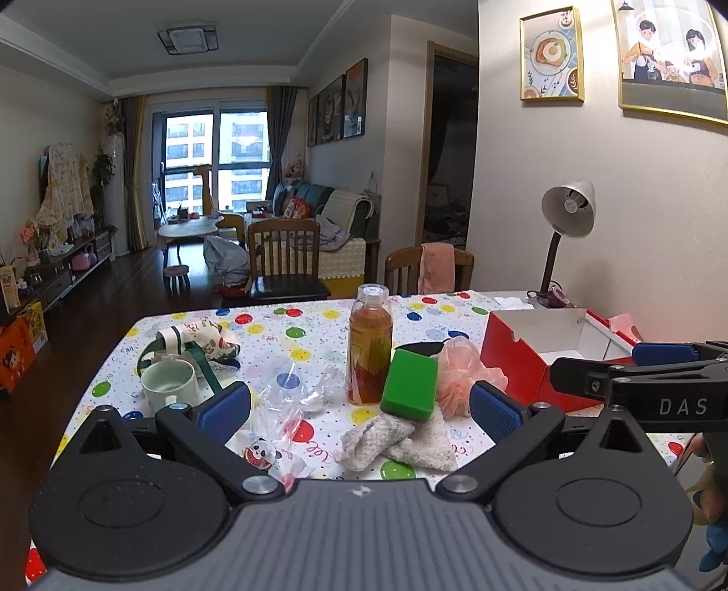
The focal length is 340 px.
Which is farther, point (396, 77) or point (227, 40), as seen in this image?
point (227, 40)

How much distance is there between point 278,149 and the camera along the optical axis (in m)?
4.643

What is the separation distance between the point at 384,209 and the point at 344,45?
5.948 feet

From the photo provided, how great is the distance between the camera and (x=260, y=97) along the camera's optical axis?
4.226 metres

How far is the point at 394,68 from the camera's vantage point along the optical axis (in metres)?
2.029

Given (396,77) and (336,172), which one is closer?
(396,77)

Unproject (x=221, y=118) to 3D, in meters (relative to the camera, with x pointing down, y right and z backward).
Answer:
(-2.760, -2.068, -4.255)

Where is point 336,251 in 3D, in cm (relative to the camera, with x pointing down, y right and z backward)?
(-34.8, -15.8, -225.9)

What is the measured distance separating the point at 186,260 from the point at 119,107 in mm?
2665

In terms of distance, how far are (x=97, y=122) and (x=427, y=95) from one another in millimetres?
4290

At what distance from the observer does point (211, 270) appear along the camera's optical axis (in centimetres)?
270.0

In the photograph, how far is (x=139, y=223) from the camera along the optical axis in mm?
4121

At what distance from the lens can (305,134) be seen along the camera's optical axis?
455.3 centimetres

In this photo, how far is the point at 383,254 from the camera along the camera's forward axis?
2.558 m

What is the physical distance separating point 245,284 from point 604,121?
263.0 cm

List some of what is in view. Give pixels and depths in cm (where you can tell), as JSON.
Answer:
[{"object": "grey-white towel", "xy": [397, 442], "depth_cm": 43.6}, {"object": "pink bath pouf", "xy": [463, 378], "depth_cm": 48.3}, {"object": "green mug", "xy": [169, 390]}, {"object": "green sponge", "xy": [410, 383], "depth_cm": 46.6}, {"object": "patterned pouch", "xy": [205, 342], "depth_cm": 52.5}, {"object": "open red box", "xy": [553, 353]}]

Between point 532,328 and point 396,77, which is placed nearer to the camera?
point 532,328

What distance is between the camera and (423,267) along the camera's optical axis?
4.825 ft
